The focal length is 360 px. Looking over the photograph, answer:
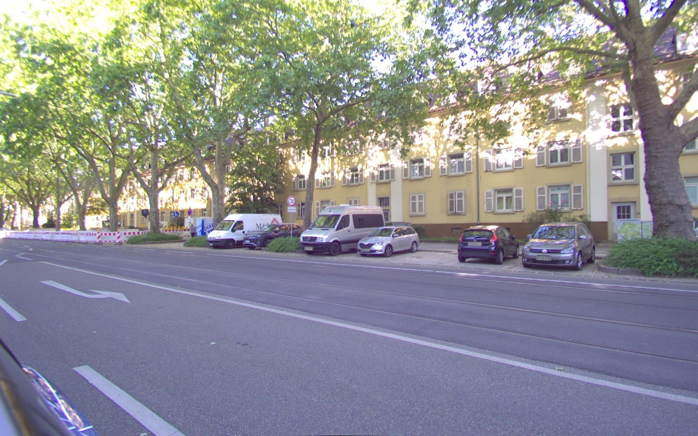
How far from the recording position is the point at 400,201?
102 ft

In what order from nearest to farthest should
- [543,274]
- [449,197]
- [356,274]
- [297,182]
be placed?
[356,274] → [543,274] → [449,197] → [297,182]

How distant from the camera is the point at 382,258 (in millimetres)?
17322

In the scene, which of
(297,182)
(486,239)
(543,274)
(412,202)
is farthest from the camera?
(297,182)

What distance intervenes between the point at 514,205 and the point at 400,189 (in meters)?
9.22

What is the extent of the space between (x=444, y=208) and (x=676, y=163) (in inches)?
686

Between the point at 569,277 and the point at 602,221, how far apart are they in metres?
15.2

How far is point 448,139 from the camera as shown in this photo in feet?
93.7

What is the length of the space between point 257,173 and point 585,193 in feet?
94.0

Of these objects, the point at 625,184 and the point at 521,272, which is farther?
the point at 625,184

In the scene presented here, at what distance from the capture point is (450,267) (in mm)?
13847

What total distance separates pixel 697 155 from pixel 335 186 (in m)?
25.7

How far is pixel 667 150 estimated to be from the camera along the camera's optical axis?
38.2ft

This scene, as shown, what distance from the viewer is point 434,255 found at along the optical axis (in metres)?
18.2

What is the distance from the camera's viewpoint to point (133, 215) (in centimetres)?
6408

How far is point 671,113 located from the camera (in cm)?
1161

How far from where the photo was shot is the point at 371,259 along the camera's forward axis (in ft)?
55.9

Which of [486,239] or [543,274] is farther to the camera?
[486,239]

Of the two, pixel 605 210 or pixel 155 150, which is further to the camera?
pixel 155 150

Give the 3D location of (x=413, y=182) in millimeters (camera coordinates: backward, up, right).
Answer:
(-30430, 2767, 5910)

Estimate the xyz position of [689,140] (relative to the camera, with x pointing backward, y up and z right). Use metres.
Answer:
(-11.67, 2.38, 11.12)

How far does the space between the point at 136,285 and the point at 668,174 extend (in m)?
16.1

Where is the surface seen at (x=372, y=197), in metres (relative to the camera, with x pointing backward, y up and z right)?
(-32.90, 1.72, 2.57)
